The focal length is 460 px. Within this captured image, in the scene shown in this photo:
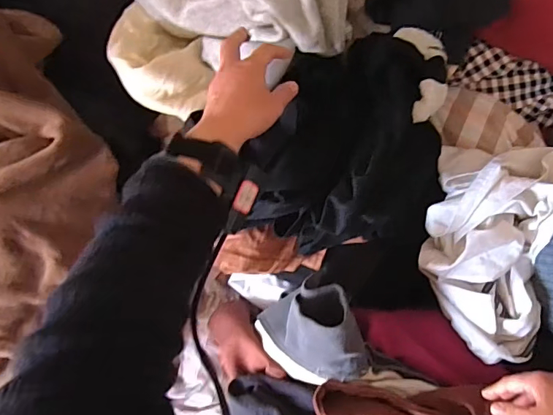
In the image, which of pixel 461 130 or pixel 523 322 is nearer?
pixel 523 322

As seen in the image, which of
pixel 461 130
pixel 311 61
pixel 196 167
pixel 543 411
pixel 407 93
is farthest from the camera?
pixel 461 130

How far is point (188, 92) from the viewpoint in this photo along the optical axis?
636 mm

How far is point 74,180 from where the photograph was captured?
66.1 cm

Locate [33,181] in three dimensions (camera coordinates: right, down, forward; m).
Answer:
(-0.293, -0.035, 0.641)

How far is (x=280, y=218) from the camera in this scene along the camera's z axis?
0.56 m

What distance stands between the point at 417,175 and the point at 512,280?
197mm

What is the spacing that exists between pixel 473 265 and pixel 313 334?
0.24 m

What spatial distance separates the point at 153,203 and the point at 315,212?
23.0 centimetres

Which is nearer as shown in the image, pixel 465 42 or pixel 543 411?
pixel 543 411

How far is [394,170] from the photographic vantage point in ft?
1.87

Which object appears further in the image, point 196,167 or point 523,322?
point 523,322

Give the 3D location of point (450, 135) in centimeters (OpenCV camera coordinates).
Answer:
(28.5, -11.8, 69.7)

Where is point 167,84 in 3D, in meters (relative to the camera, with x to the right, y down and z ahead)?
(-0.133, -0.160, 0.622)

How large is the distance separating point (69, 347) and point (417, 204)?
0.46 metres

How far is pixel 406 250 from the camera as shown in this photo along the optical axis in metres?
0.64

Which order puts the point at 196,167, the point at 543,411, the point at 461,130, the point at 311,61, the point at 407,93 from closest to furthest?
1. the point at 196,167
2. the point at 543,411
3. the point at 407,93
4. the point at 311,61
5. the point at 461,130

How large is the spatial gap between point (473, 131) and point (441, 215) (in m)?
0.17

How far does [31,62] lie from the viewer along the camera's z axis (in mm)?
707

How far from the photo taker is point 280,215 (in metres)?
0.55

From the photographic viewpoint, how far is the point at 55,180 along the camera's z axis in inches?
25.58

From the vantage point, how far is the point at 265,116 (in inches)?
17.82

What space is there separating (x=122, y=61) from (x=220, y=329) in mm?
388
